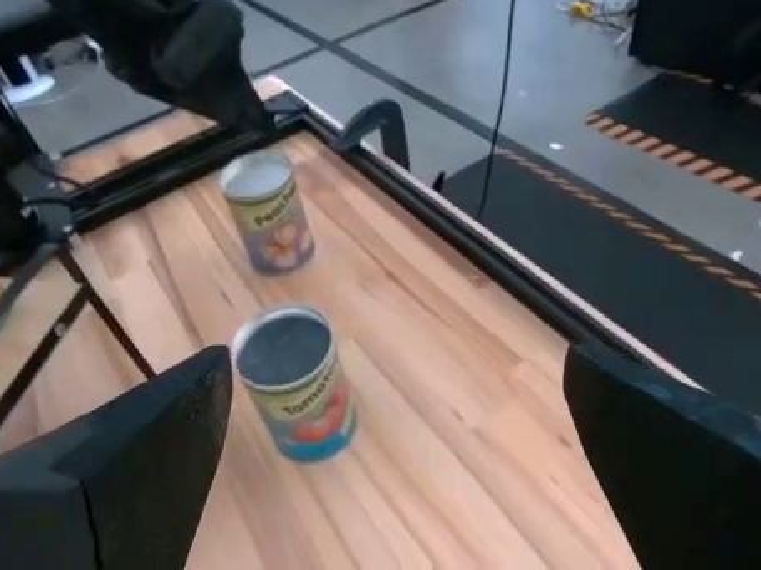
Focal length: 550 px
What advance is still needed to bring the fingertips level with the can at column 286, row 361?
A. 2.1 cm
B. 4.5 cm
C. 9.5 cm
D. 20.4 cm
D. 20.4 cm

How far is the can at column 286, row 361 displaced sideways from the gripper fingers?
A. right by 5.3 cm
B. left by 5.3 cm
B. left by 5.3 cm

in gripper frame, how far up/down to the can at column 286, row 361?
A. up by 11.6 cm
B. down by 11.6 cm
B. down by 11.6 cm

